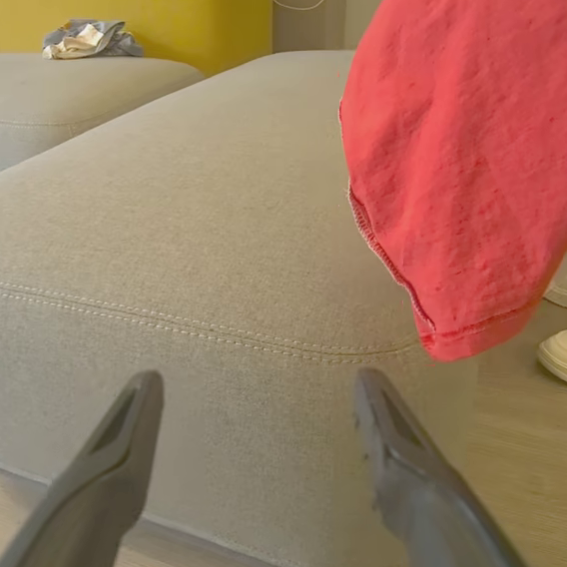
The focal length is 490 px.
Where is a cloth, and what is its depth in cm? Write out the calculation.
Position in the image: (87, 37)
Edge pixels: (44, 40), (132, 36)
Size in the image = √((132 - 44)² + (40 - 36)²) = 88 px
Real size ≈ 19.3 cm
Distance from the camera = focal length × real size / size in the image = 490 × 19.3 / 88 = 107.5 cm
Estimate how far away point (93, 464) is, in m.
0.08
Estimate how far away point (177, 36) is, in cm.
116.7
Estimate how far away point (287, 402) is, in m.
0.33
